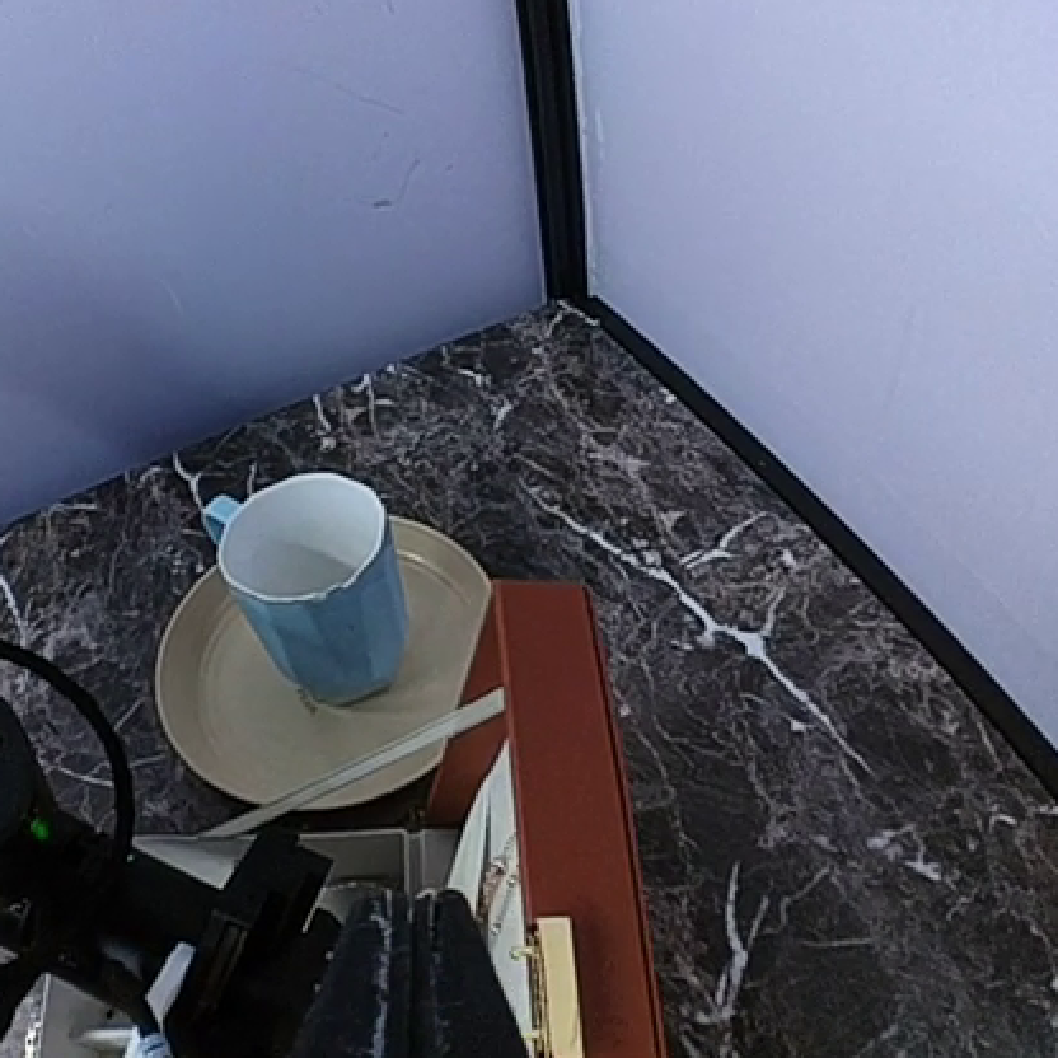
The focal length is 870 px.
> Give me the longest visible dimension of the blue mug. (in centimetres)
12.3cm
> Tell me if the blue mug is wider than 4cm.
yes
> How far apart, point to point, are the beige plate seen at <240, 726> and the blue mug seen at <309, 548>? (in centimetres)
11.0cm
> Camera-to-beige plate range? (in centimetres)
47.1cm
